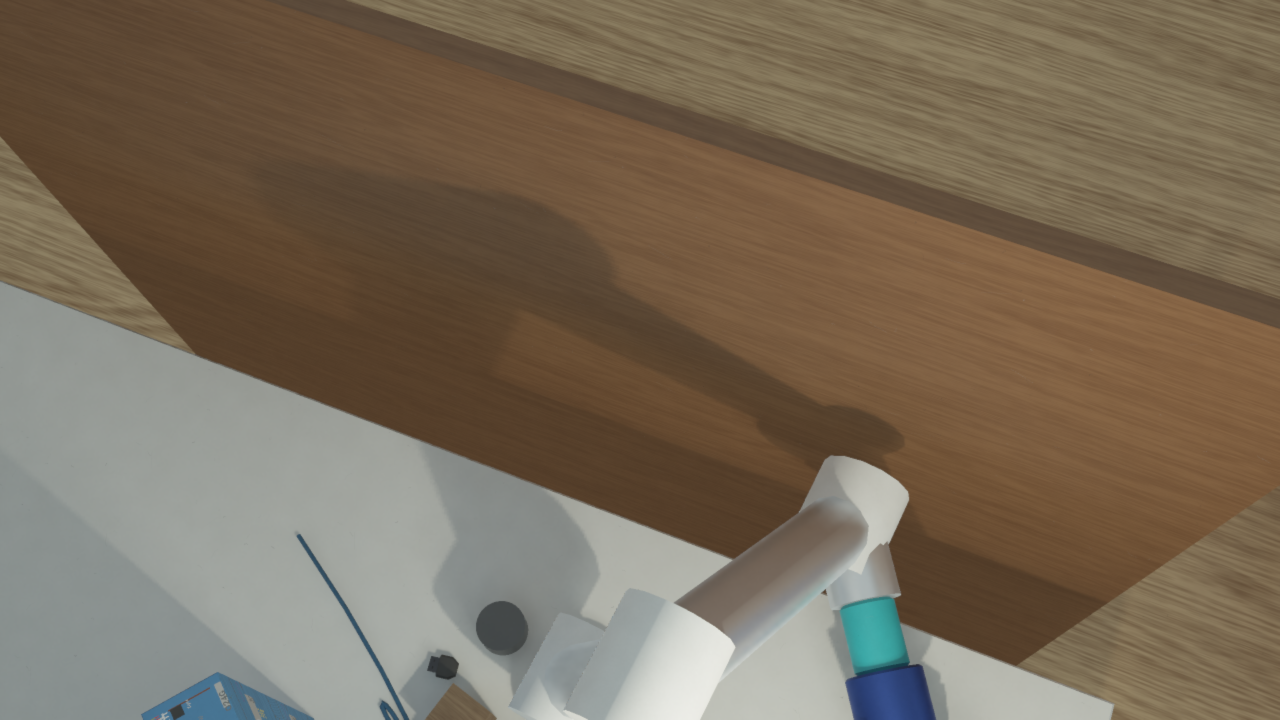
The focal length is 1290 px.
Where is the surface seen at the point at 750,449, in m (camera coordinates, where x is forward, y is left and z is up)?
(1.378, -0.118, -0.095)

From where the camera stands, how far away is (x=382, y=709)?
119.0 cm

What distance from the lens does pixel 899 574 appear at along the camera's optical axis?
5.188ft

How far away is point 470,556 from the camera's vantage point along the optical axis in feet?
4.09

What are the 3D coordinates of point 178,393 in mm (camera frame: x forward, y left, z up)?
(1321, 472, -34)

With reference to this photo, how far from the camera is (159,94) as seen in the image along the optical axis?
44.72 inches

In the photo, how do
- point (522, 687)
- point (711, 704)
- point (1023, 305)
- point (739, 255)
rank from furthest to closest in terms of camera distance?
point (711, 704)
point (522, 687)
point (739, 255)
point (1023, 305)

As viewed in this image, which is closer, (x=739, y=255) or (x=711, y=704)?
(x=739, y=255)

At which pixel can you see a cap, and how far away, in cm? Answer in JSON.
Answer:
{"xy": [502, 628], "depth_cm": 119.3}

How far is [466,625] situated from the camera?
48.10 inches

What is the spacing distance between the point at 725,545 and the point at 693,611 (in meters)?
0.92

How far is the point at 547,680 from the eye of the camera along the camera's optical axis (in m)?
1.04

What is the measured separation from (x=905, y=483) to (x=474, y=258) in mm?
480

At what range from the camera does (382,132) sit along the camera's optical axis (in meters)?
1.03

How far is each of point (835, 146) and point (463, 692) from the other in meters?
1.35

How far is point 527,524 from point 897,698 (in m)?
0.40

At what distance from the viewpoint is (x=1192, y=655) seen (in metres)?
1.88

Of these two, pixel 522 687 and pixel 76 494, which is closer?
pixel 522 687
